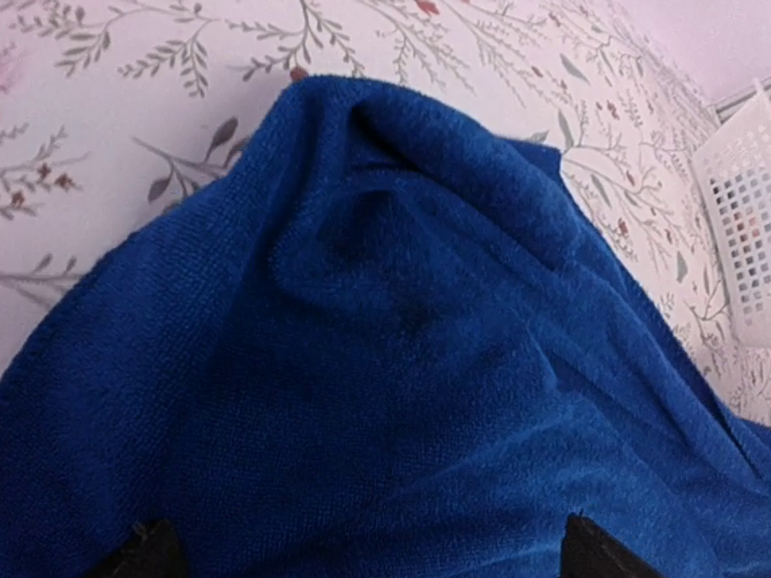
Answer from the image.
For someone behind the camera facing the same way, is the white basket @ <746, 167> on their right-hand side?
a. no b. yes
b
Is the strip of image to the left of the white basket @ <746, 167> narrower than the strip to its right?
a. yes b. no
b
